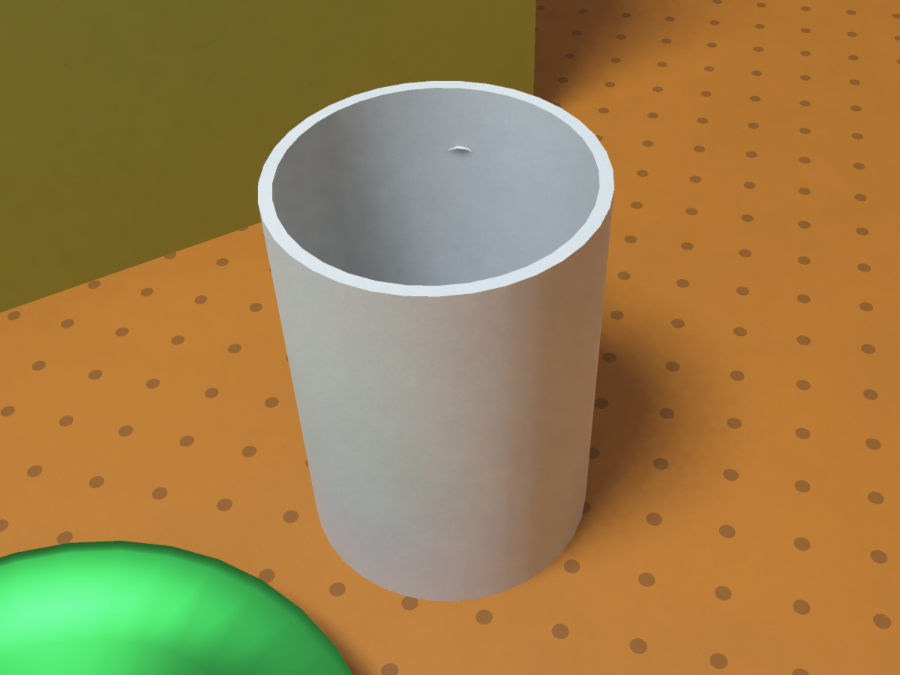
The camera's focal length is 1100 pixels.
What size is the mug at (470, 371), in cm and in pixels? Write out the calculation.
Physical size ≈ 12.8 cm
Opposite edges: (415, 82), (512, 587)
Size in pixels = √((512 - 415)² + (587 - 82)²) = 514 px
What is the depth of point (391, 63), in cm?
37.6
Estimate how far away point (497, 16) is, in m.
0.386
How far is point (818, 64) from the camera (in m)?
0.454
